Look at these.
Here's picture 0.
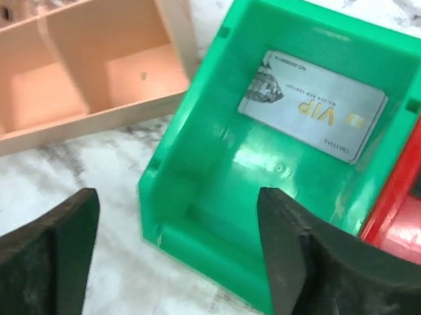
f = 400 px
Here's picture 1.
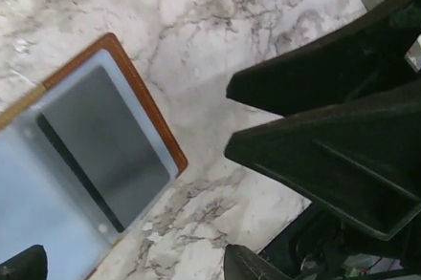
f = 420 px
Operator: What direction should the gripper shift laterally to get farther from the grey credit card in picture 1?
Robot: right
